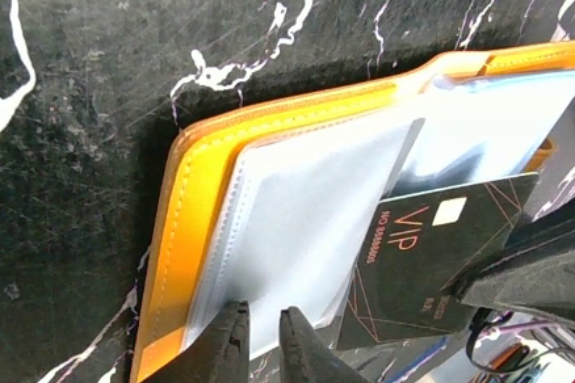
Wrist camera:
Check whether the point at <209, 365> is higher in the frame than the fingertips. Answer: no
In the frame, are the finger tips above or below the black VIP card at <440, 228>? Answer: below
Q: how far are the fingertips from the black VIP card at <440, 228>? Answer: around 7 centimeters
